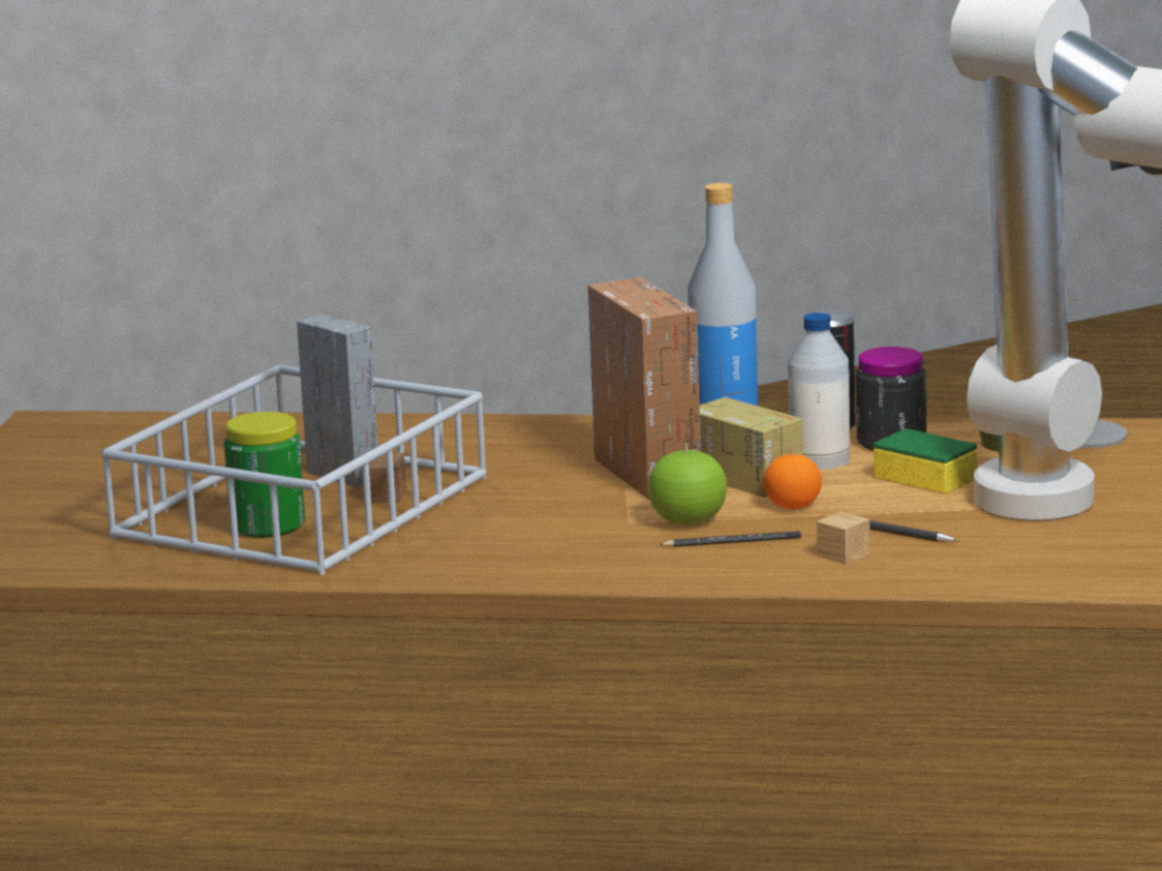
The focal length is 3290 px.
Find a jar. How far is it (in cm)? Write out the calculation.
Position in the image: (890, 393)
Opposite edges: (891, 346), (891, 435)
Apparent span = 435 - 346 = 89 px
Physical span: about 10.1 cm
Depth = focal length * physical span / apparent span = 3290 * 10.1 / 89 = 373.4 cm
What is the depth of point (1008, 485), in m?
3.467
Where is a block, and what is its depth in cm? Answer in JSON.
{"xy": [381, 478], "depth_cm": 358.8}
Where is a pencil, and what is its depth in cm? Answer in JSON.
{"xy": [733, 539], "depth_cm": 343.1}
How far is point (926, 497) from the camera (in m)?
3.544
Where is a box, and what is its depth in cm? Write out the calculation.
Position in the image: (747, 440)
Opposite edges: (735, 488), (757, 407)
Apparent span = sqrt((757 - 735)^2 + (488 - 407)^2) = 84 px
Physical span: about 9.3 cm
Depth = focal length * physical span / apparent span = 3290 * 9.3 / 84 = 364.3 cm
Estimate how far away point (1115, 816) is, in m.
4.929
